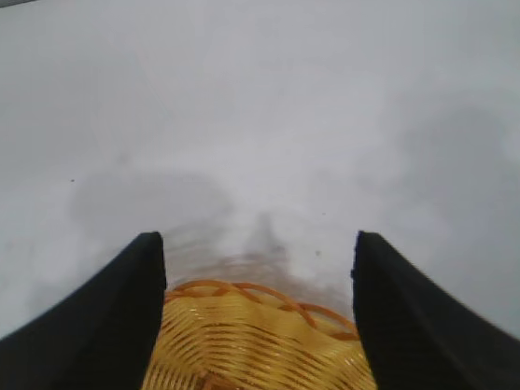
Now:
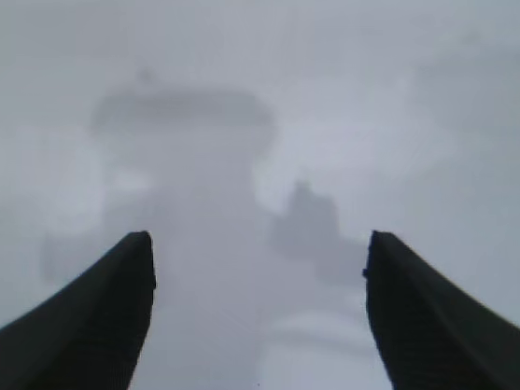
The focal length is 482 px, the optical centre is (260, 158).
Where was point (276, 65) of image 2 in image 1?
out of view
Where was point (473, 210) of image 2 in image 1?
out of view
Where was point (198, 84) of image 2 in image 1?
out of view
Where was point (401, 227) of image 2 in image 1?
out of view
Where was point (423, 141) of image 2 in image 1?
out of view
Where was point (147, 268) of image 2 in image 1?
on the gripper
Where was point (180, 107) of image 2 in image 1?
out of view
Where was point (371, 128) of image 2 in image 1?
out of view
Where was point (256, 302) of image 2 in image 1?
out of view
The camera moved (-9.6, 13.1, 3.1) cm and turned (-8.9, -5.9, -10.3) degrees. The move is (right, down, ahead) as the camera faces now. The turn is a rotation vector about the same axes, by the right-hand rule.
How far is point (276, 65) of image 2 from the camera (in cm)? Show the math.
In image 1: out of view, so can't triangulate
Depth: about 24.3 cm
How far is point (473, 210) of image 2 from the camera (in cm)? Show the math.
In image 1: out of view, so can't triangulate
Depth: about 24.1 cm
